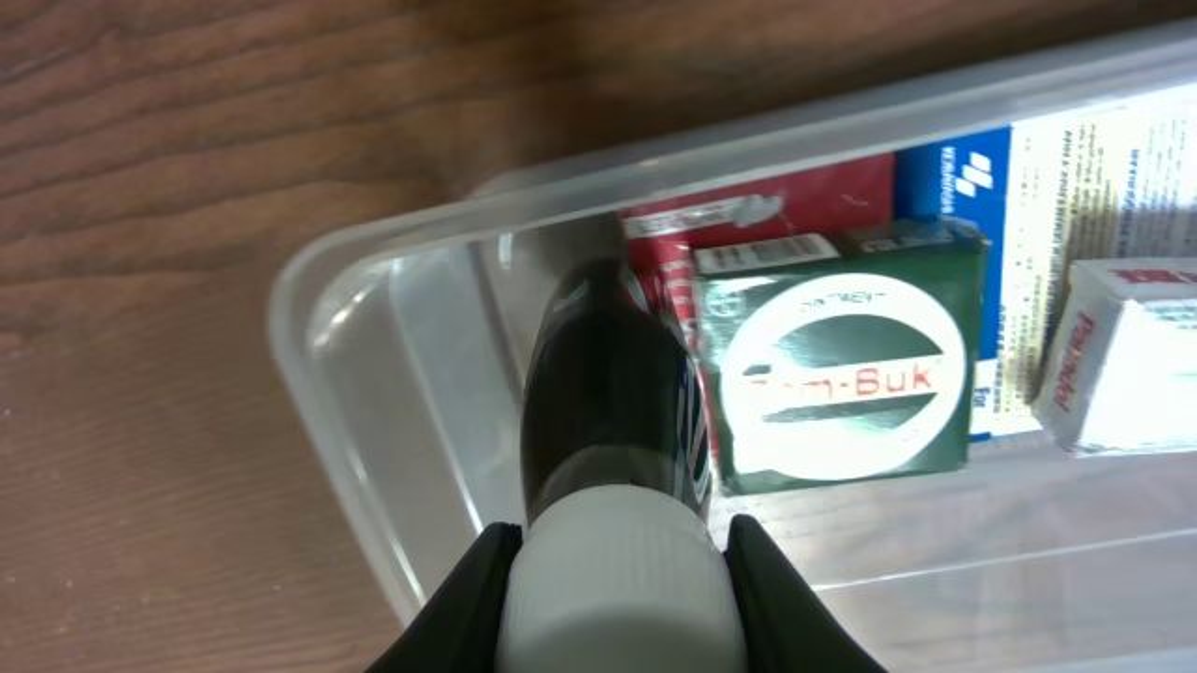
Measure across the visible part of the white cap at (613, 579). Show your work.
Actual size: about 2.8 cm
Edge pixels: (509, 579), (730, 579)
Apparent size = 730 - 509 = 221 px
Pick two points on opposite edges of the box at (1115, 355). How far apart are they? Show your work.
Actual size: about 5.2 cm
Edge pixels: (1115, 260), (1115, 451)
Apparent size = 451 - 260 = 191 px
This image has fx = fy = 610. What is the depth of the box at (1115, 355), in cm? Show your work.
Depth = focal length * actual size / apparent size = 610 * 5.2 / 191 = 16.6 cm
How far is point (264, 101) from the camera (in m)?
0.178
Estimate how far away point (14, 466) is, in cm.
23.3
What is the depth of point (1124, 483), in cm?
23.3
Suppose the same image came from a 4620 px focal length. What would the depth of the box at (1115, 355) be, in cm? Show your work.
Depth = focal length * actual size / apparent size = 4620 * 5.2 / 191 = 125.8 cm
